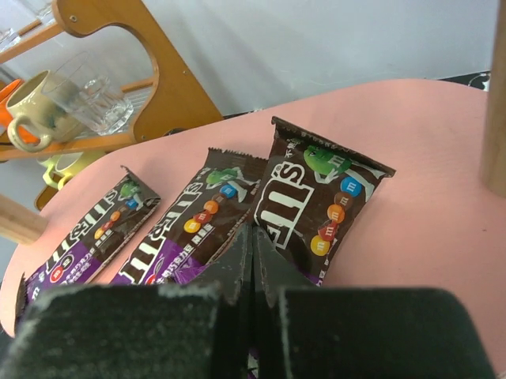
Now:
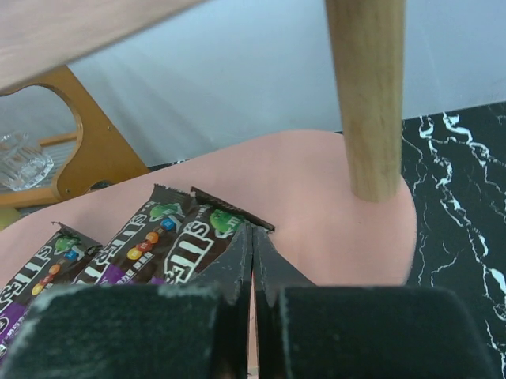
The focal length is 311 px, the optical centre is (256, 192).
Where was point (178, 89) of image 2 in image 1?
[257, 28]
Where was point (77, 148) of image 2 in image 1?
[153, 93]
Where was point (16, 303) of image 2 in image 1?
[81, 243]
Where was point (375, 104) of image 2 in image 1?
out of view
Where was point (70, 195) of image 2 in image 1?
[146, 141]
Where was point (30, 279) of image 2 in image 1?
[95, 222]
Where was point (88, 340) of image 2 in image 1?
on the gripper
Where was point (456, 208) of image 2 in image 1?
out of view
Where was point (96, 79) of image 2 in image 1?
[174, 19]
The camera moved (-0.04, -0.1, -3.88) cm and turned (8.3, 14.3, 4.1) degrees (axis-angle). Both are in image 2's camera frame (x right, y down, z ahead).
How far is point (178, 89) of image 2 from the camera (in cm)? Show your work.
In image 1: (257, 28)
Lens distortion: small
With the camera's turn undone = (257, 28) rotated by (-8.3, -14.3, -4.1) degrees = (170, 81)
Parallax in x = 170 - 178 = -8 px, too small to triangulate
Estimated depth ≈ 49.6 cm
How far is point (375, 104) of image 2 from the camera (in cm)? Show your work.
In image 1: out of view, so can't triangulate
Estimated depth ≈ 14.0 cm
